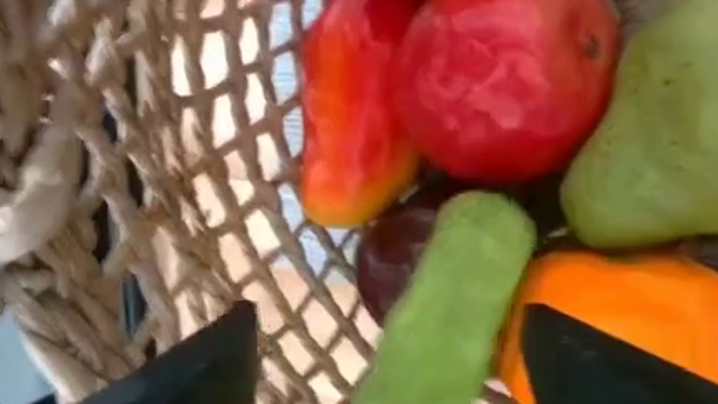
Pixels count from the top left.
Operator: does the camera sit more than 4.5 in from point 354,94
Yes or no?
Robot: Yes
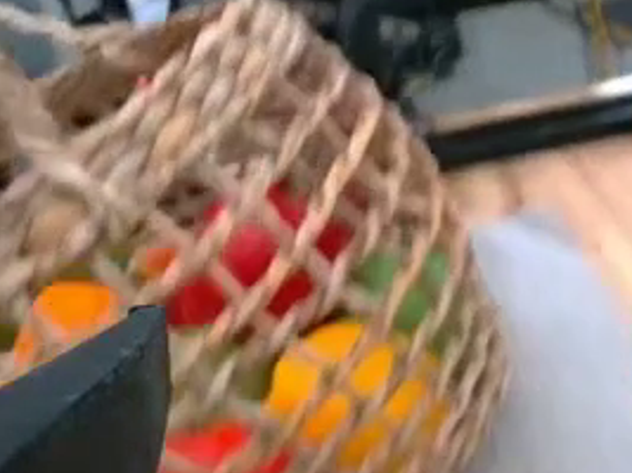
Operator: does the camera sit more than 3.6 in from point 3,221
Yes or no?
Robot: Yes
